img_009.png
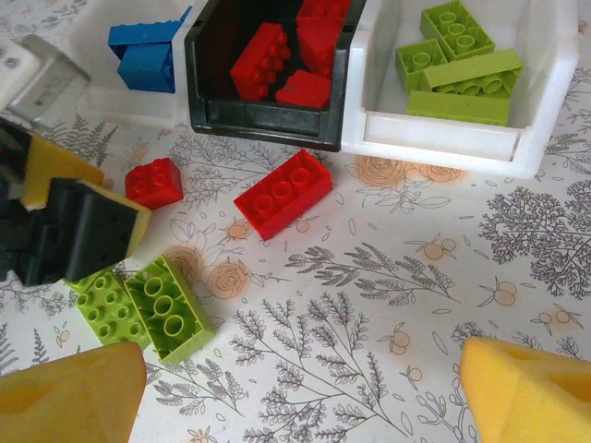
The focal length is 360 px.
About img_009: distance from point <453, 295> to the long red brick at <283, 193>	0.13 m.
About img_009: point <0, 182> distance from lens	0.18 m.
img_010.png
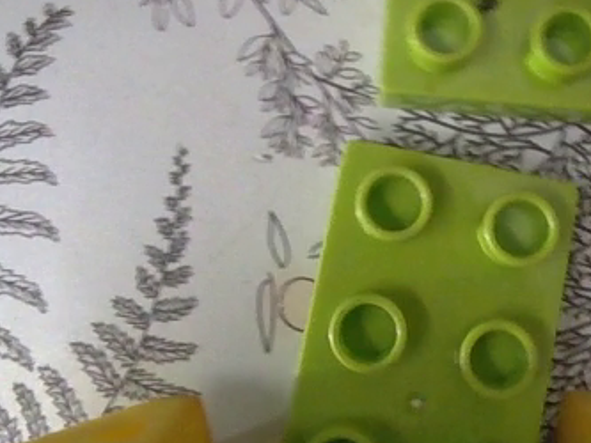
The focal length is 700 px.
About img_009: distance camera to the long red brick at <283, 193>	0.25 m.
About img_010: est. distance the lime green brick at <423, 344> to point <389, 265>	0.01 m.
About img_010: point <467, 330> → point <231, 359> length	0.03 m.
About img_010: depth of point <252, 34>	0.10 m.
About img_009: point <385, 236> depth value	0.24 m.
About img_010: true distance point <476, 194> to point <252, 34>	0.04 m.
